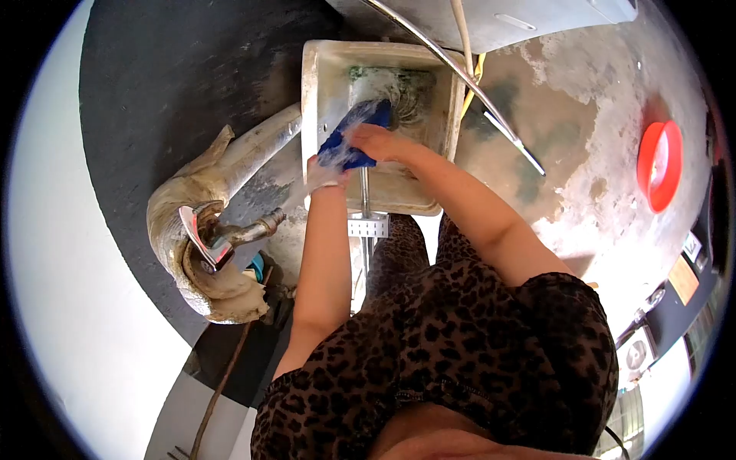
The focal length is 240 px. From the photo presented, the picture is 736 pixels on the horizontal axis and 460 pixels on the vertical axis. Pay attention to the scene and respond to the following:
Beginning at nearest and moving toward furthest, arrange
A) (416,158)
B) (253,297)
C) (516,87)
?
(253,297), (416,158), (516,87)

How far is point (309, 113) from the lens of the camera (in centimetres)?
53.0

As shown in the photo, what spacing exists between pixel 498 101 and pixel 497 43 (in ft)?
1.297

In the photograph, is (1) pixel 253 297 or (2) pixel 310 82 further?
(2) pixel 310 82

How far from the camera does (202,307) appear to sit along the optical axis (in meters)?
0.149

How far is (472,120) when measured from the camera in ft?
2.993

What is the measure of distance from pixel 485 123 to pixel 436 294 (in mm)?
935

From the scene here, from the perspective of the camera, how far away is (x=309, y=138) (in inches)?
22.13

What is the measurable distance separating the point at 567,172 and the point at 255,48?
1463mm

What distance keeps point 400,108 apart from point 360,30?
36.2 cm

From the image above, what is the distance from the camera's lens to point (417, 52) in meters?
0.474

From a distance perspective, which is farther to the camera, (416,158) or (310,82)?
(310,82)

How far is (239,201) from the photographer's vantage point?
438mm

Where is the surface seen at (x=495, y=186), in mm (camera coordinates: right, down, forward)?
(622, -153, 1034)

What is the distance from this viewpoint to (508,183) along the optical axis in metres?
1.013

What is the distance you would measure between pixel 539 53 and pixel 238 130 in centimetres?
123.7

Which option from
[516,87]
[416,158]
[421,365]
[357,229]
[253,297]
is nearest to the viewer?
[421,365]

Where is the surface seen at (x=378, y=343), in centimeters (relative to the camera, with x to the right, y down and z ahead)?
(1.0, 14.1, 23.8)

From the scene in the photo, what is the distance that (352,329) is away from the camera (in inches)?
11.79

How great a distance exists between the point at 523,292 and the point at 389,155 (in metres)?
0.289

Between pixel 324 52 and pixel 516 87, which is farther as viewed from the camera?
pixel 516 87

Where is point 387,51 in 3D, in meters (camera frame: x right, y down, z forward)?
(0.046, -0.412, 0.479)

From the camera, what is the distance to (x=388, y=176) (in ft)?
2.737
